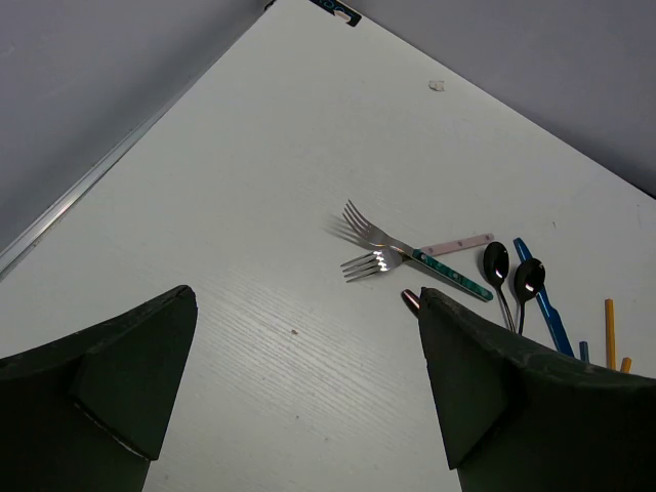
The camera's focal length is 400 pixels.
Input: What's nearer the camera in this picture, the spot at (x=228, y=329) or the spot at (x=468, y=147)?
Output: spot at (x=228, y=329)
Input: So how far away from us is the spot at (x=82, y=115) in this picture (meters)? Number only.
Output: 0.393
Input: Roughly how far is the spot at (x=332, y=418) from the spot at (x=126, y=332) in the actual scene (meters)? Number only.
Output: 0.324
Input: Does the gap between the lens and the spot at (x=121, y=385) exceed 0.14 metres? True or false?
Output: false
Input: How much distance lies between the spot at (x=468, y=147) and the spot at (x=217, y=92), point to point (meters)? Number only.
Output: 0.352
Input: What distance separates the spot at (x=121, y=385) from the spot at (x=228, y=329) (meters)? Number only.
Output: 0.299
Input: Tell me which of the spot at (x=217, y=92) and the spot at (x=126, y=332) is more distant from the lens.
Output: spot at (x=217, y=92)
